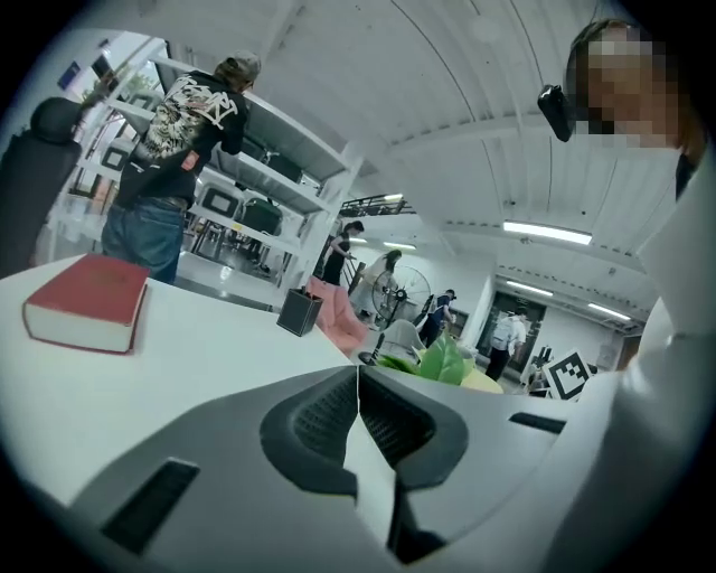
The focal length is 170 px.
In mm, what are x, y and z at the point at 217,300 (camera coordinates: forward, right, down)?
(442, -443, 60)

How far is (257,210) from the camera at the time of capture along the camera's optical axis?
1109 mm

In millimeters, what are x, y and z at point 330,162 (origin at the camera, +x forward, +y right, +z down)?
(1376, -264, -1096)

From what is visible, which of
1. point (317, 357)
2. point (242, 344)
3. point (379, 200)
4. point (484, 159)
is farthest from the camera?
point (379, 200)

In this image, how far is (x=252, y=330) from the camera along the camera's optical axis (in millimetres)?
392

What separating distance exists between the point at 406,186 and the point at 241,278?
276.4 cm

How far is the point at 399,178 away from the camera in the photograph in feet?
8.14

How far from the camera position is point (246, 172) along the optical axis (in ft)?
3.57

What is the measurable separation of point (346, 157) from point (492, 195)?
7.360ft

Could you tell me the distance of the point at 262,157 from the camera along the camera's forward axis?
3.364 ft

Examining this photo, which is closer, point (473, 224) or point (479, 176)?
point (479, 176)

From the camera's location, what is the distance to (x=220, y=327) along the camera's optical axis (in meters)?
0.33

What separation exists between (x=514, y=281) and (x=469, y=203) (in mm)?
3052

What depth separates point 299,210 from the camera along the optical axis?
174.5 centimetres

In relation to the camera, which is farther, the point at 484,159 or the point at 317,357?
the point at 484,159

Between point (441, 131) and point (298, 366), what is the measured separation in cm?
250.4

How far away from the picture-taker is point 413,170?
2423 millimetres

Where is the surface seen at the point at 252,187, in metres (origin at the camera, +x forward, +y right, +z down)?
(1.392, -1.053, -0.927)

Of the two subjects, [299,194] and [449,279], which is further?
[449,279]

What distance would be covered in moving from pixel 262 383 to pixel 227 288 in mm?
1208

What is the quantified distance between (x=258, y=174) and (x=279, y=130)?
0.44 meters

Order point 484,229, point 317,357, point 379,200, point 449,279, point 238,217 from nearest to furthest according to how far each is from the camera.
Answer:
1. point 317,357
2. point 238,217
3. point 484,229
4. point 449,279
5. point 379,200

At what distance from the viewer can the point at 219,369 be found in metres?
0.22
